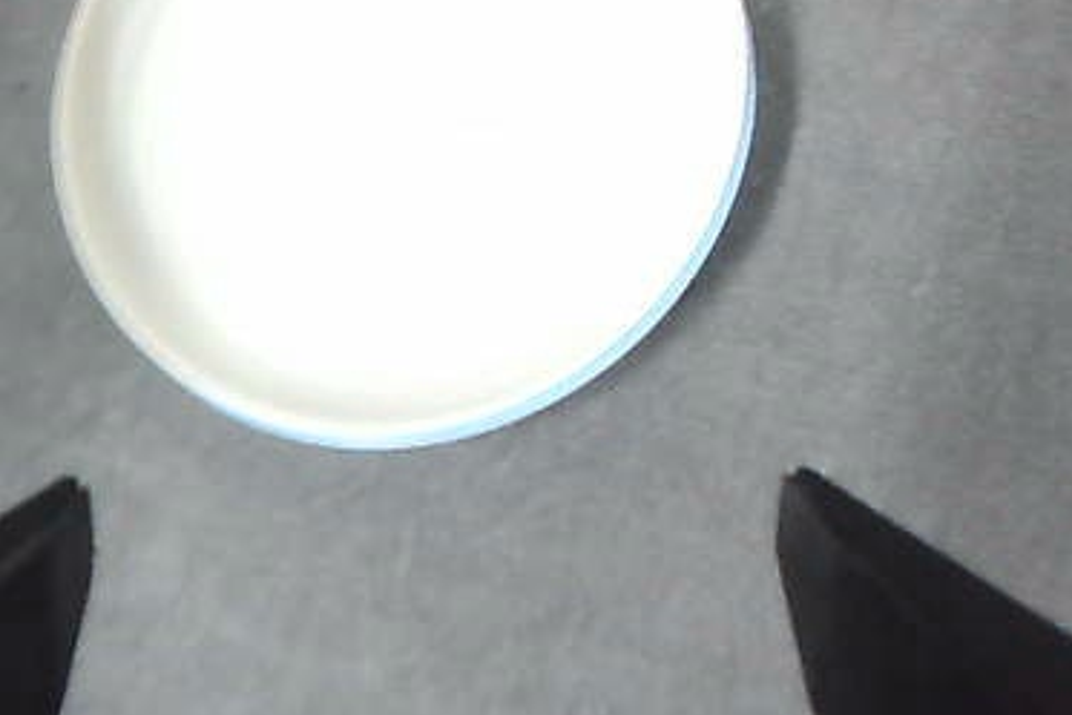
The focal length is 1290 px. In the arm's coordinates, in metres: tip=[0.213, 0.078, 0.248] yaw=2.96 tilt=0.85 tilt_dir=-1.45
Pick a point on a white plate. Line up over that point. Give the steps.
White plate: pixel (406, 93)
Going straight down, the gripper lands at: (718, 695)
Gap right in the image: about -0.078 m
Gap up in the image: about 0.173 m
Image right, in the arm's axes = (cos(yaw), sin(yaw)) = (cos(2.96), sin(2.96)) = (-0.984, 0.181)
Image up, in the arm's axes = (-sin(yaw), cos(yaw)) = (-0.181, -0.984)
Move = gap right * image right + gap up * image up = -0.078 * (-0.984, 0.181) + 0.173 * (-0.181, -0.984) = (0.045, -0.184) m
New position = tip + move = (0.213, 0.078) + (0.045, -0.184) = (0.258, -0.106) m
Distance to move = sqrt(0.045^2 + (-0.184)^2) = 0.189 m
Already lined up (within 0.02 m)? 0.189 >= 0.02, so no
